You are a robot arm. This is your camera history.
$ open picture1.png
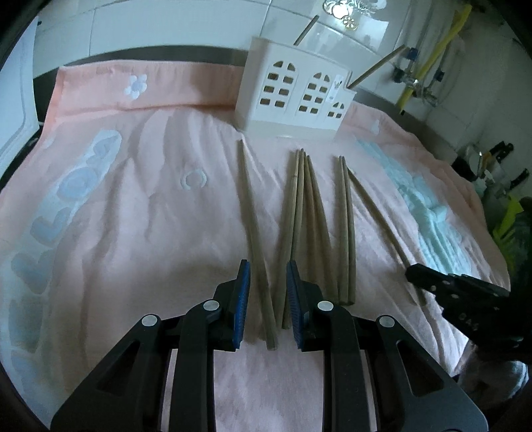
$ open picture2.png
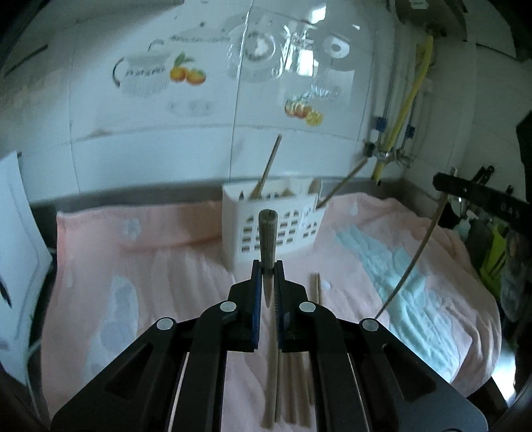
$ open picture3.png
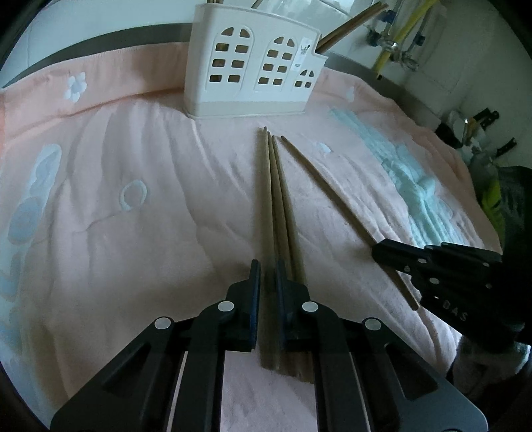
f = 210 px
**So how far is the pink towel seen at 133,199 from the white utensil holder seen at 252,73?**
0.19 m.

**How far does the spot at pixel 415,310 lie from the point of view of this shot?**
0.14 m.

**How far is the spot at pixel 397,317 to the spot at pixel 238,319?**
0.14 m.

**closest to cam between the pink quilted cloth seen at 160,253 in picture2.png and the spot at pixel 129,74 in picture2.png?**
The spot at pixel 129,74 in picture2.png.

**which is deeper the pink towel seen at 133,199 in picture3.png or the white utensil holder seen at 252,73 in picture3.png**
The white utensil holder.

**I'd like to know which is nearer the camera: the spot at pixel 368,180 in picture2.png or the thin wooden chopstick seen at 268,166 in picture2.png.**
The thin wooden chopstick seen at 268,166 in picture2.png.

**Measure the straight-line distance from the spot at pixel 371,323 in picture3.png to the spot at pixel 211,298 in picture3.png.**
0.09 m.

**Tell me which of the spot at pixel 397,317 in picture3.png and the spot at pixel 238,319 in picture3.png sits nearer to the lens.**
The spot at pixel 238,319 in picture3.png.

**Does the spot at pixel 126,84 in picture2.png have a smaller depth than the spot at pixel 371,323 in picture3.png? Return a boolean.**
False

